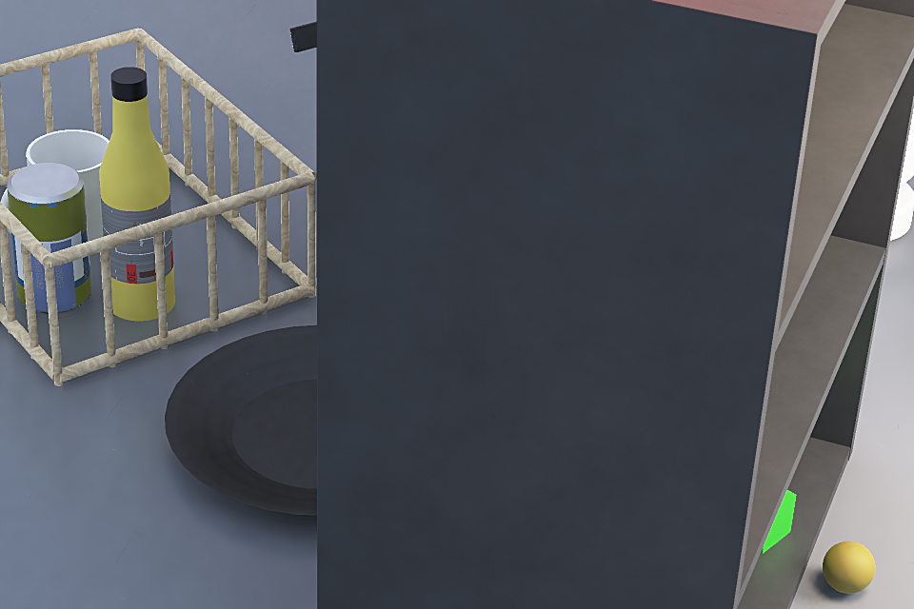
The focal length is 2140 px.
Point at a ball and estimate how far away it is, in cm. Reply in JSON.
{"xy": [848, 567], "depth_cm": 161.5}
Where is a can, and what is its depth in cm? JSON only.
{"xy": [54, 225], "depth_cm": 185.3}
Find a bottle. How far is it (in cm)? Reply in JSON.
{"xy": [135, 200], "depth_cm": 183.3}
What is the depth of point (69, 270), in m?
1.89
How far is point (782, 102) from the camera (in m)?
1.12
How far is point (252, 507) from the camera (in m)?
1.70
